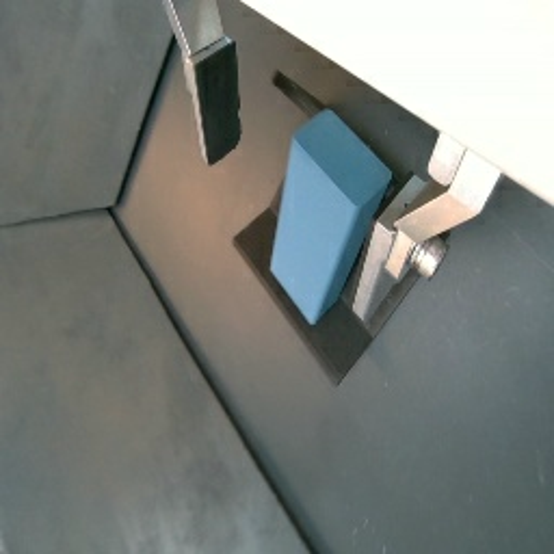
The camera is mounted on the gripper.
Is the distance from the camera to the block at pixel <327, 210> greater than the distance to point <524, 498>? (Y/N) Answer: N
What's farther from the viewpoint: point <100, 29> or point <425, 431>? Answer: point <100, 29>
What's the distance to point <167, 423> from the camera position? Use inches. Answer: 13.0 inches
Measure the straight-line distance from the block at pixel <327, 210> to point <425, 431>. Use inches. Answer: 6.0 inches
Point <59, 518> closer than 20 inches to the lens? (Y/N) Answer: Y
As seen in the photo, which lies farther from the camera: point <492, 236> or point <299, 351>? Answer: point <299, 351>
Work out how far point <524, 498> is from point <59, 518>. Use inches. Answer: 14.6 inches
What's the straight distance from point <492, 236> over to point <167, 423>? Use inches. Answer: 11.8 inches
